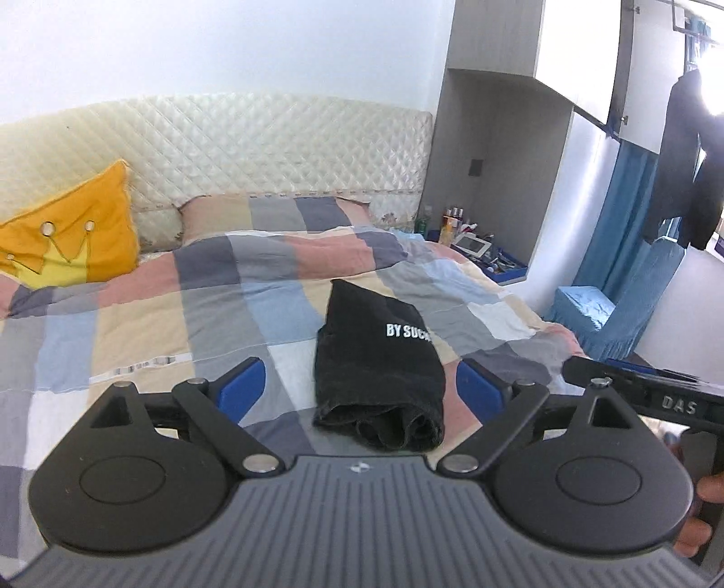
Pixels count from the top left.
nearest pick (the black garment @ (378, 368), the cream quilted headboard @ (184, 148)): the black garment
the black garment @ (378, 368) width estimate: 24.6 cm
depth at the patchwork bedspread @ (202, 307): 78.3 cm
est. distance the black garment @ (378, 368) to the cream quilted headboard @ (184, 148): 95.6 cm
